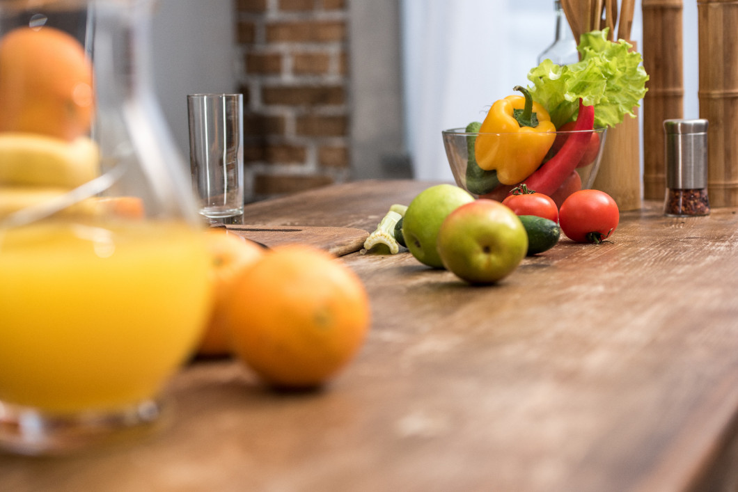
[INFO] closer to camera (the yellow bell pepper located at x=514, y=138 vs pixel x=127, y=200): pixel x=127, y=200
[INFO] pixel x=132, y=411 depth estimate: 0.92 metres
[INFO] depth at the red chili pepper located at x=564, y=156: 1.49 metres
[INFO] depth of pixel x=40, y=295: 0.88 metres
[INFO] distance to the glass bowl located at x=514, y=149 minus distance to pixel x=456, y=234: 0.27 metres
[INFO] lens-to-tall drinking glass located at x=218, y=152 distance: 1.54 metres
[INFO] the wooden utensil holder located at x=622, y=162 distance to camera: 1.68 metres
